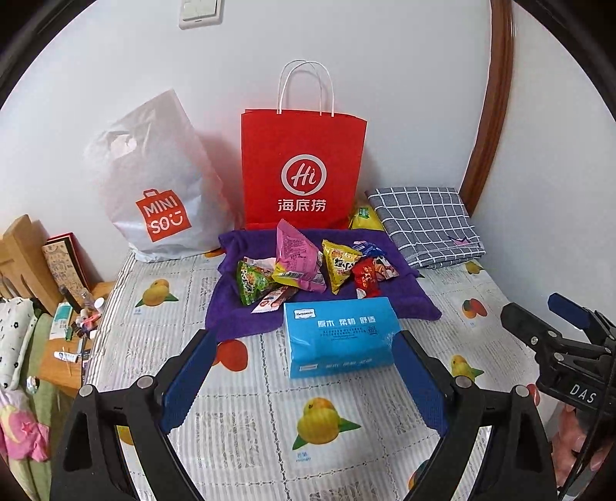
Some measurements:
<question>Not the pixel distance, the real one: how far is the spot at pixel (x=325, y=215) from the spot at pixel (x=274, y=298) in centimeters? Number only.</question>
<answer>23.2</answer>
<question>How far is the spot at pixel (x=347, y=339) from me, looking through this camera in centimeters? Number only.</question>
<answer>27.8</answer>
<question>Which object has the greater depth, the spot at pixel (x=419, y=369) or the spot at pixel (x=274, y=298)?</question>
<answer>spot at pixel (x=274, y=298)</answer>
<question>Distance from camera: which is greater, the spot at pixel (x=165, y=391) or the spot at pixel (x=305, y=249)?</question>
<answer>spot at pixel (x=305, y=249)</answer>
